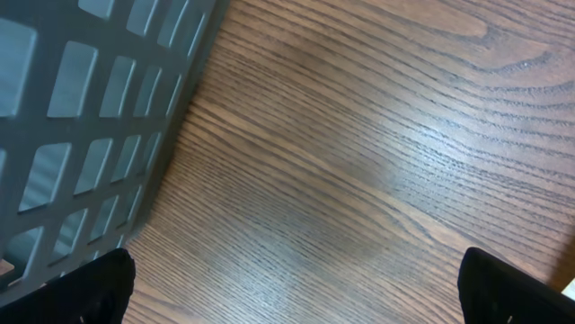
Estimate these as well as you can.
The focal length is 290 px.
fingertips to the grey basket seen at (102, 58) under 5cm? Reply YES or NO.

NO

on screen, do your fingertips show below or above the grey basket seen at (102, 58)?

below

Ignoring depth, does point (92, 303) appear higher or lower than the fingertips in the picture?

lower

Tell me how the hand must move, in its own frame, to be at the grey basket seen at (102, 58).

7.8cm left, 5.8cm up and 5.8cm forward

